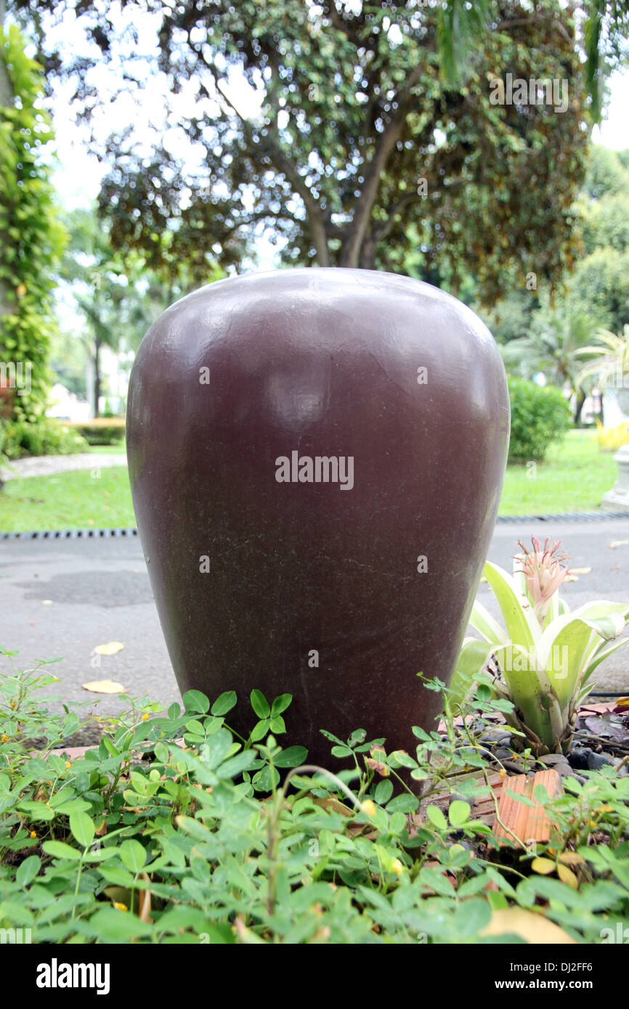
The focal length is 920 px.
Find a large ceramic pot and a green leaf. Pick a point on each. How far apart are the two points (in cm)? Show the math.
Large ceramic pot: pixel (317, 491), depth ≈ 117.3 cm
Green leaf: pixel (513, 607), depth ≈ 132.5 cm
Difference in the image plane ≈ 32.8 cm
Depth difference = 132.5 - 117.3 = 15.2 cm
Distance = sqrt(difference in the image plane^2 + depth difference^2) = sqrt(32.8^2 + 15.2^2) = 36.2 cm
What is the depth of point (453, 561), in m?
1.22
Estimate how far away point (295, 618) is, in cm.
119.5
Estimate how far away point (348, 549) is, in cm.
118.2
